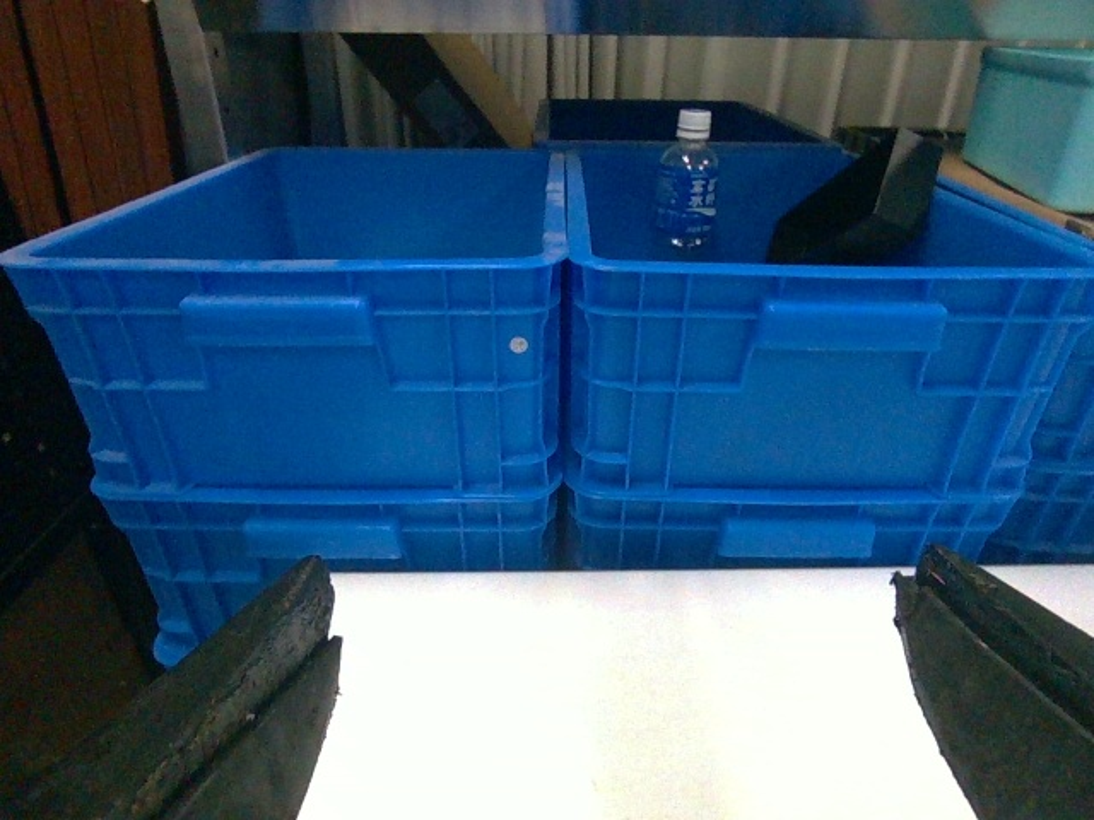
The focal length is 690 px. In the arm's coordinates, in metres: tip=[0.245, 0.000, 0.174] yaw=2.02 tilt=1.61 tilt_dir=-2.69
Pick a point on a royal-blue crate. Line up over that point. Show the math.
Royal-blue crate: pixel (305, 316)
Where the gripper would land: below the picture
Error right in the picture ≈ -0.146 m
Error up in the picture ≈ 0.273 m
Picture right, in the arm's axes = (cos(yaw), sin(yaw)) = (cos(2.02), sin(2.02)) = (-0.434, 0.901)
Picture up, in the arm's axes = (-sin(yaw), cos(yaw)) = (-0.901, -0.434)
Move = error right × picture right + error up × picture up = -0.146 × (-0.434, 0.901) + 0.273 × (-0.901, -0.434) = (-0.183, -0.250) m
Goal = tip + move = (0.245, 0.000) + (-0.183, -0.250) = (0.062, -0.250) m
Length of the move = √((-0.183)² + (-0.250)²) = 0.310 m
Lined up before the move (within 0.02 m)? 0.310 ≥ 0.02, so no
